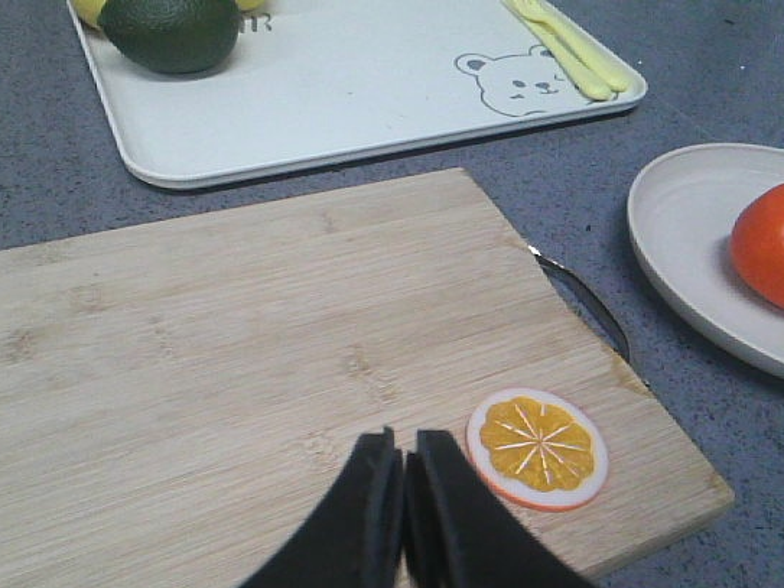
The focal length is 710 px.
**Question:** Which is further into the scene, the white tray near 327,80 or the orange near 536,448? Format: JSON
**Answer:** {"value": "white tray"}

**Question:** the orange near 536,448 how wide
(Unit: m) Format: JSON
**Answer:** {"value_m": 0.058}

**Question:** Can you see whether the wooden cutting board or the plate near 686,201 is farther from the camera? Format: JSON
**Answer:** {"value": "plate"}

